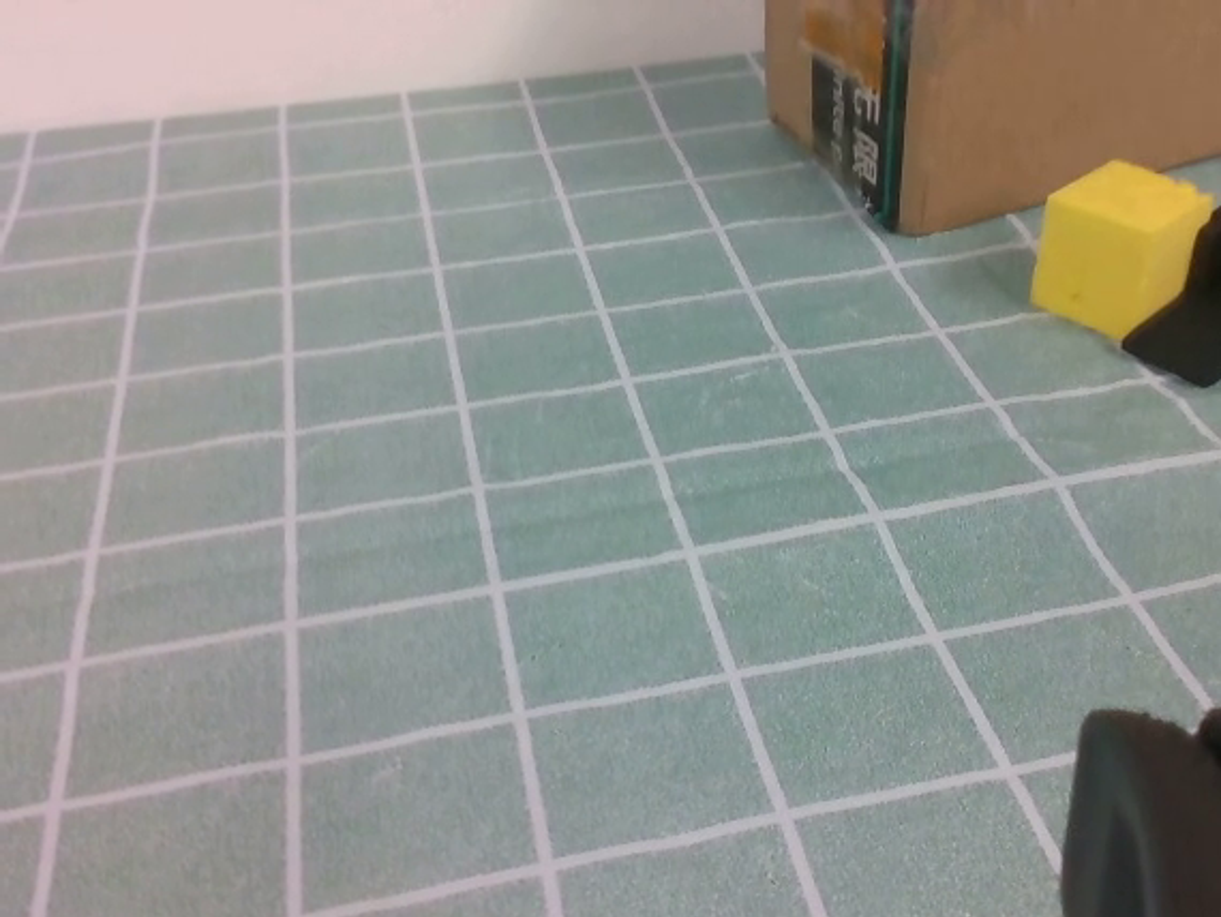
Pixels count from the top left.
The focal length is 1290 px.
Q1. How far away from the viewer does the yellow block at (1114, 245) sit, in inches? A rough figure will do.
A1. It's 15 inches away.

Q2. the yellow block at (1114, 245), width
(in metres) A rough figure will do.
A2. My estimate is 0.04 metres.

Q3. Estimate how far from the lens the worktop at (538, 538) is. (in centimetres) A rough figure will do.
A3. Close to 34 centimetres.

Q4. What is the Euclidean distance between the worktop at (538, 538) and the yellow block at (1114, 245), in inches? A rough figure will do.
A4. The distance is about 8 inches.

